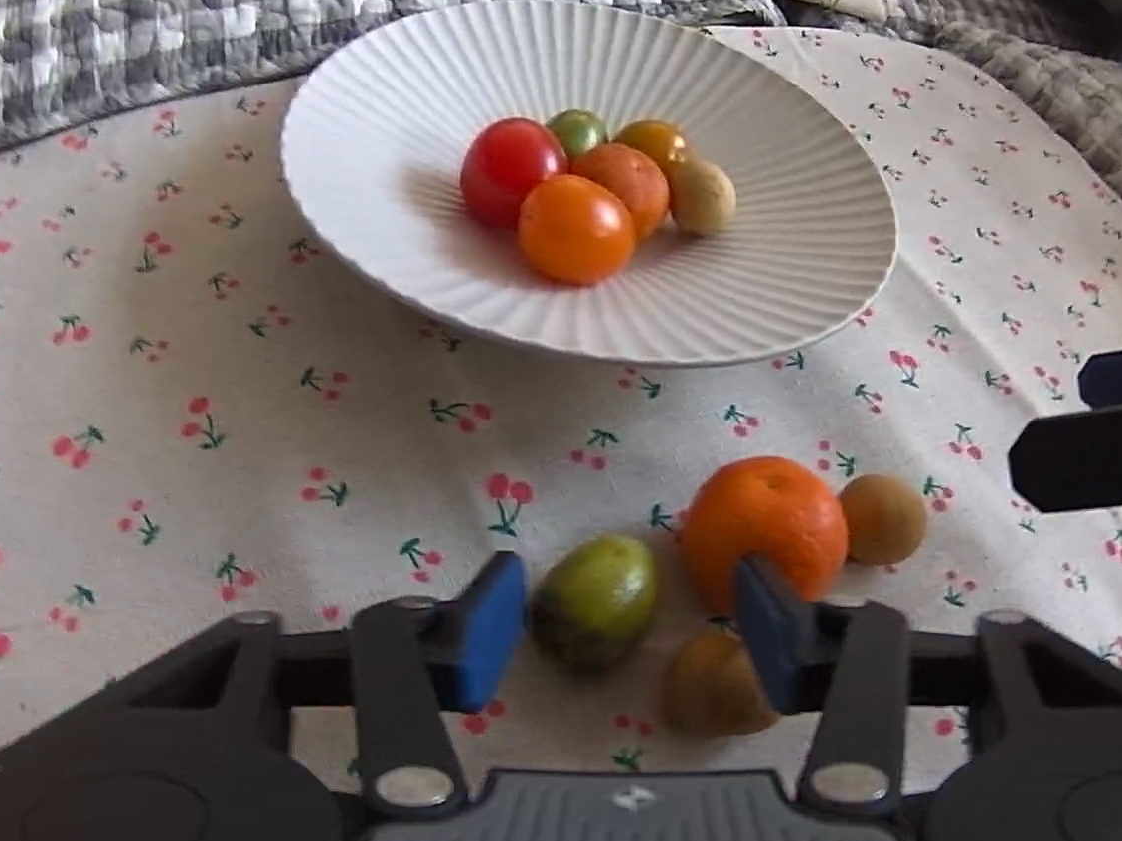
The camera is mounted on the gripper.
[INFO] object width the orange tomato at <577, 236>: 4 centimeters
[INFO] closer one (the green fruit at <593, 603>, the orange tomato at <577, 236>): The green fruit
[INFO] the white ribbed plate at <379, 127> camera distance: 24 centimeters
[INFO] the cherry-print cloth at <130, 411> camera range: 18 centimeters
